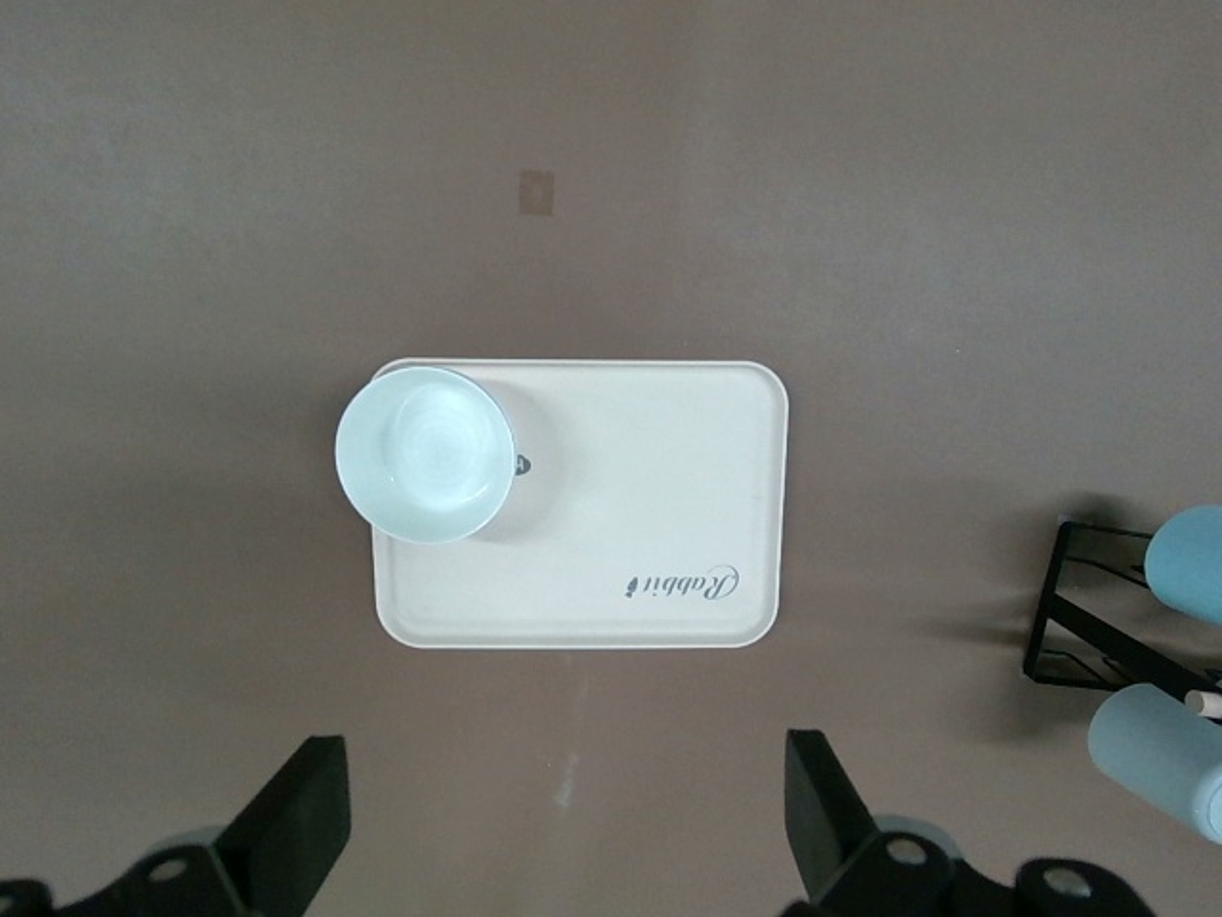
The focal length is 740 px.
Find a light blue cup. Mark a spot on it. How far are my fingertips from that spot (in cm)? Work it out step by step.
Where the fingertips would meet: pixel (570, 746), depth ≈ 16.4 cm
Light blue cup: pixel (1186, 549), depth ≈ 46.0 cm
Ahead = object depth − fingertip depth = 46.0 − 16.4 = 29.6 cm
Right of the fingertips ≈ 36.8 cm
Down from the fingertips ≈ -1.1 cm
Total distance = √(ahead² + right² + down²) = √(29.6² + 36.8² + (-1.1)²) = 47.2 cm
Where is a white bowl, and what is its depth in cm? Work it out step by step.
Position in the image: (426, 453)
Opposite edges: (337, 455), (514, 455)
Size in the image = 514 − 337 = 177 px
Physical size ≈ 11.8 cm
Distance = focal length × physical size ÷ size in the image = 740 × 11.8 ÷ 177 = 49.3 cm
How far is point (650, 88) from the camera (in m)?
0.505
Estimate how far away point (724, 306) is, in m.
0.534
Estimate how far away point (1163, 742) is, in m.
0.467
